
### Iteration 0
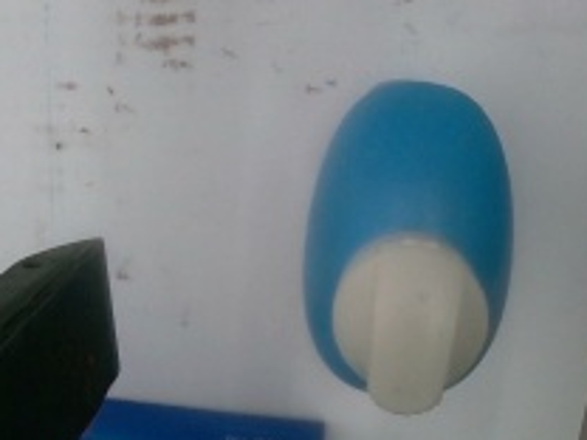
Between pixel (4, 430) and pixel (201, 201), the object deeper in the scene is pixel (201, 201).

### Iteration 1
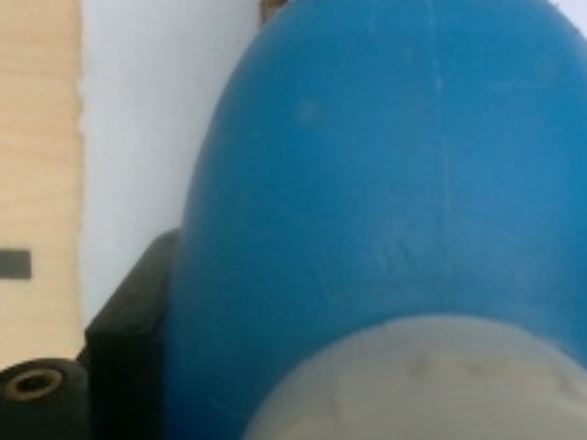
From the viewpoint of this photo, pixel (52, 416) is 7.4 cm away.
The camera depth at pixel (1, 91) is 41.9 cm.
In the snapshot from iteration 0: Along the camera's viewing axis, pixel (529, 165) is 31.5 cm out.

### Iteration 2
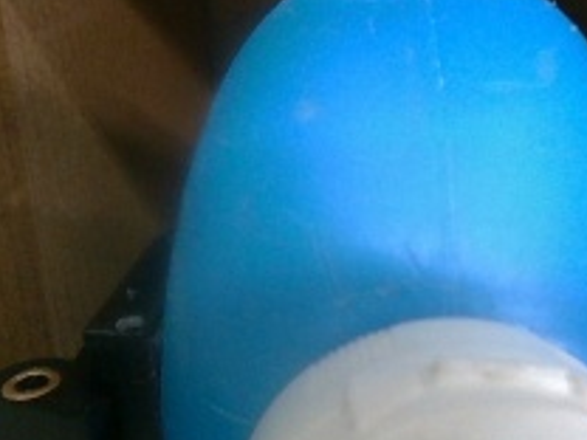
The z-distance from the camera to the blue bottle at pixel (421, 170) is 6.6 cm.
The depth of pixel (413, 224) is 6.5 cm.
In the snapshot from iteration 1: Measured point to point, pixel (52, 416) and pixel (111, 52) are 36.5 cm apart.
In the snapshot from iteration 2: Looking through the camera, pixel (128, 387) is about 7.7 cm away.
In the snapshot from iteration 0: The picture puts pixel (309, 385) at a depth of 34.3 cm.
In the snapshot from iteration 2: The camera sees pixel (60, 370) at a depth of 7.3 cm.
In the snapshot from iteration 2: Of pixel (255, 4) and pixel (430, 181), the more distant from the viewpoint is pixel (255, 4).
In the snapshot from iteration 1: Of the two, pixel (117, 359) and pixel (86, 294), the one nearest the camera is pixel (117, 359).
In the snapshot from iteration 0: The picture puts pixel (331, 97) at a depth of 31.7 cm.
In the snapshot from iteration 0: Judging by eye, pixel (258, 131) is 32.2 cm from the camera.
